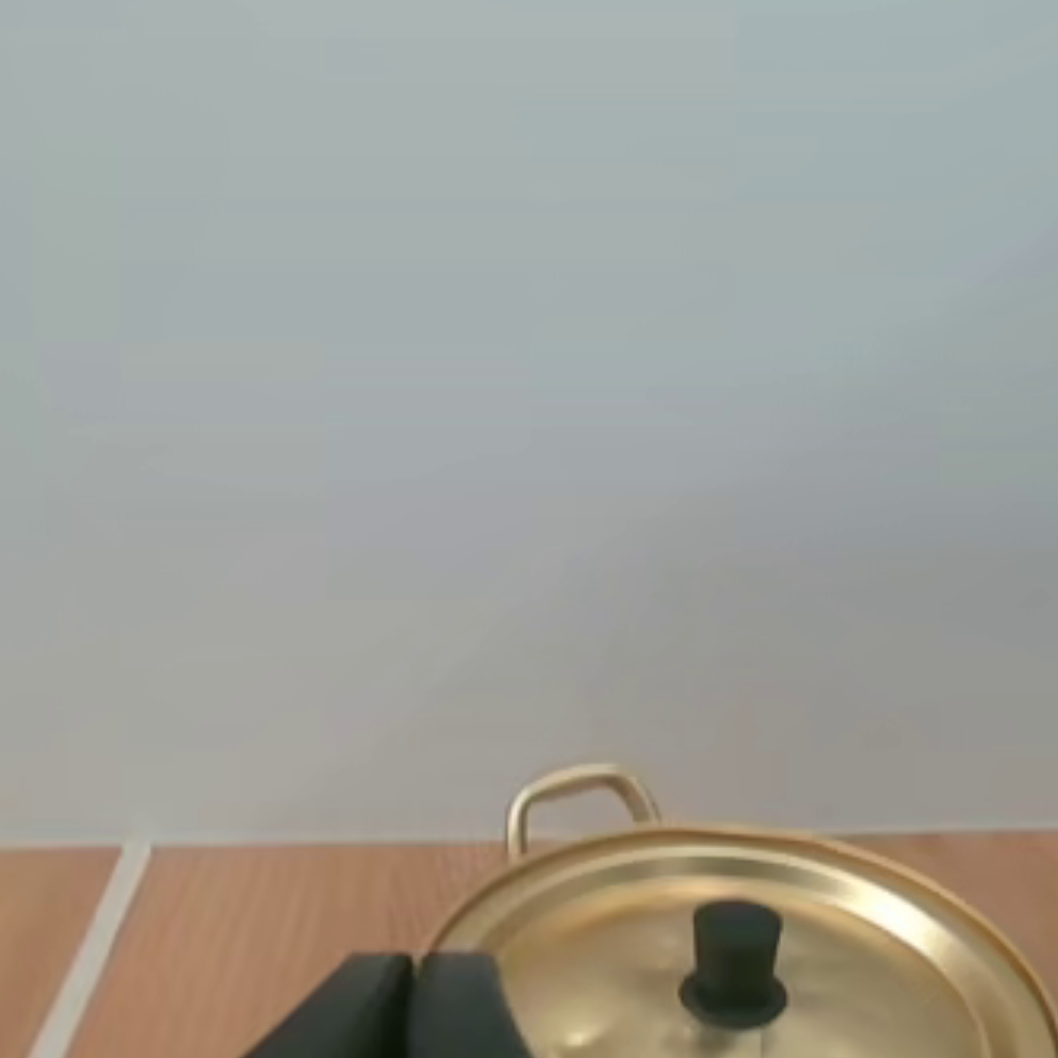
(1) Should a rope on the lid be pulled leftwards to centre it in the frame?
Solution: yes
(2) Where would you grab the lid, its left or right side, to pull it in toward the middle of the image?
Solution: left
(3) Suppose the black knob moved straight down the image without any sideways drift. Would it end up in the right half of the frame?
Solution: yes
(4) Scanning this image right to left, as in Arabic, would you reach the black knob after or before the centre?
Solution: before
